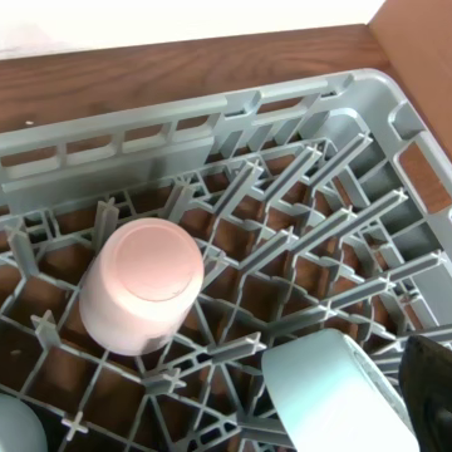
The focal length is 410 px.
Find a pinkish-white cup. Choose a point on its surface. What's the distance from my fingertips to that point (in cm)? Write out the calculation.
Where the fingertips would meet: pixel (192, 373), depth ~ 9.5 cm
Pinkish-white cup: pixel (142, 283), depth ~ 21.4 cm
Ahead = object depth - fingertip depth = 21.4 - 9.5 = 11.9 cm
Right of the fingertips ~ -2.6 cm
Down from the fingertips ~ -0.4 cm
Total distance = sqrt(ahead**2 + right**2 + down**2) = sqrt(11.9**2 + (-2.6)**2 + (-0.4)**2) = 12.2 cm
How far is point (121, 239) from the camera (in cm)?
22.1
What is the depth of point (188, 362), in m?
0.29
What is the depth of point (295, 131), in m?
0.40
